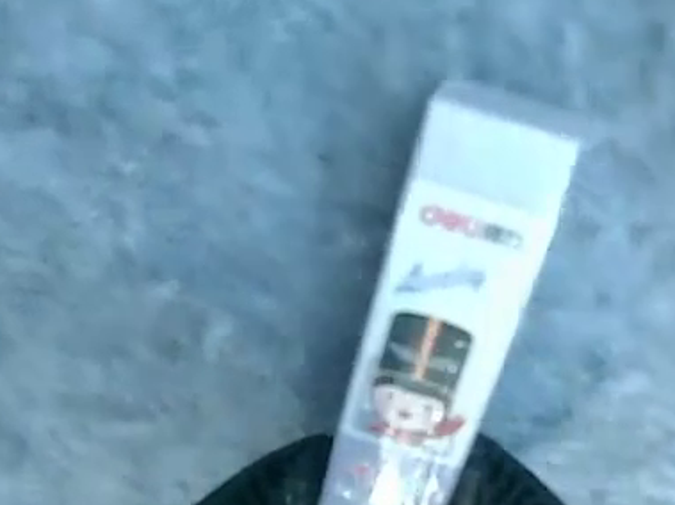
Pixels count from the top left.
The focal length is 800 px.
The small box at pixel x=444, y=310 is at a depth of 90 mm.
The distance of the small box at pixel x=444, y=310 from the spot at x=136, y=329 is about 48 mm.
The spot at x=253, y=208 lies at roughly 104 mm from the camera.
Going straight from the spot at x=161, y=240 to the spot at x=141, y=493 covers 46 mm.
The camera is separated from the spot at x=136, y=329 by 116 mm.
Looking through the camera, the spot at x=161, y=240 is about 108 mm away.
